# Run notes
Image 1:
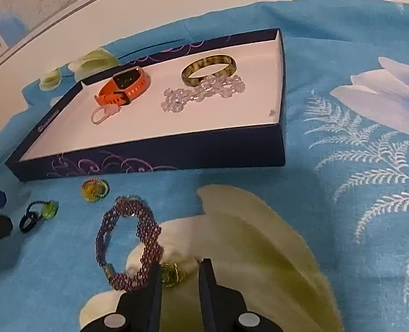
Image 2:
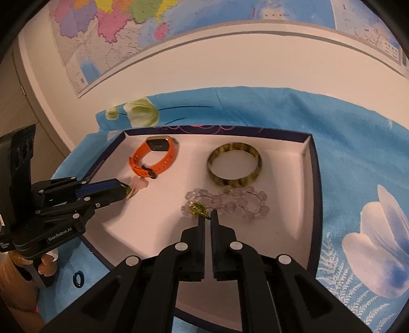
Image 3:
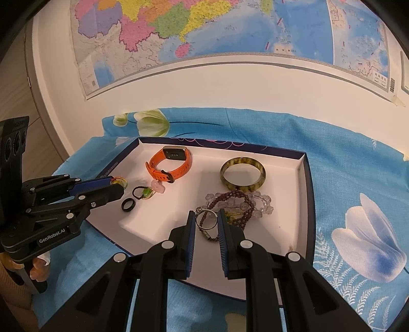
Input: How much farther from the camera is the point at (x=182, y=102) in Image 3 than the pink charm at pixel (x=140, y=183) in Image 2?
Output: 138 millimetres
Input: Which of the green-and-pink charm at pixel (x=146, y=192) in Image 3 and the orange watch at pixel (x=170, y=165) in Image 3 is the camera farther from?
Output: the orange watch
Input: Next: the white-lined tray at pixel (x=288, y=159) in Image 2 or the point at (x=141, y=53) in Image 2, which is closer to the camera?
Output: the white-lined tray at pixel (x=288, y=159) in Image 2
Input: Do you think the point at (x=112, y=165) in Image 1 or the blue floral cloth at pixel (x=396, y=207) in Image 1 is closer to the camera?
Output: the blue floral cloth at pixel (x=396, y=207) in Image 1
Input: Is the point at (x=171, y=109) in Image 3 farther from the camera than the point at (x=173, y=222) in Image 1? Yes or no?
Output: yes
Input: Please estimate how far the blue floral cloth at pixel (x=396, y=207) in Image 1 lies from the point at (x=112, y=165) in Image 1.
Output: around 197 millimetres
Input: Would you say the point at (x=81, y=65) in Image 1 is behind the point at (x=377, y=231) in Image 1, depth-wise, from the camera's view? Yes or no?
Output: yes
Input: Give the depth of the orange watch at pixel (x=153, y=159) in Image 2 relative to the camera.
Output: around 218 millimetres
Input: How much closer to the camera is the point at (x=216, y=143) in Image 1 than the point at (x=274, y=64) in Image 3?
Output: 31 millimetres
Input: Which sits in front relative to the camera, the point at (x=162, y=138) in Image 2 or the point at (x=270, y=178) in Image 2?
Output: the point at (x=270, y=178) in Image 2
